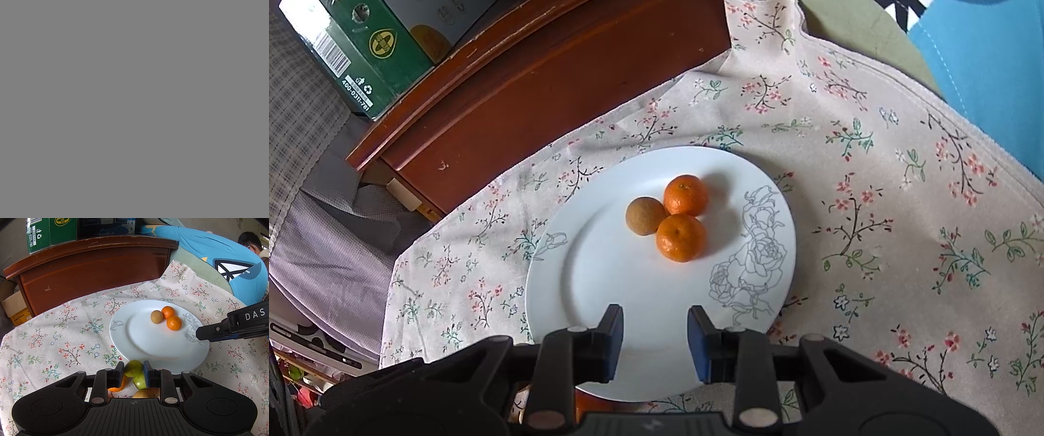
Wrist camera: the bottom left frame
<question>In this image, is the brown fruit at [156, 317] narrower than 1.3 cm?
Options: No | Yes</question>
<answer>No</answer>
